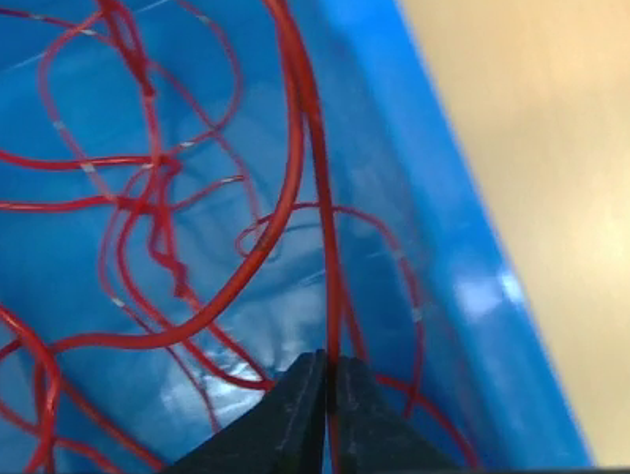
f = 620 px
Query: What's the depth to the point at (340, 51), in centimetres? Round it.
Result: 9 cm.
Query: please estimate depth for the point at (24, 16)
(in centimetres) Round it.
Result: 19 cm.
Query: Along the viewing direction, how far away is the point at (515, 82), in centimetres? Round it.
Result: 20 cm.
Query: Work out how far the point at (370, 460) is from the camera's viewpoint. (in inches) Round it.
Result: 3 in.
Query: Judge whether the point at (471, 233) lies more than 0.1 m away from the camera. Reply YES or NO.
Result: NO.
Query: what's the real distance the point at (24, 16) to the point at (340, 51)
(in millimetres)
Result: 133 mm.
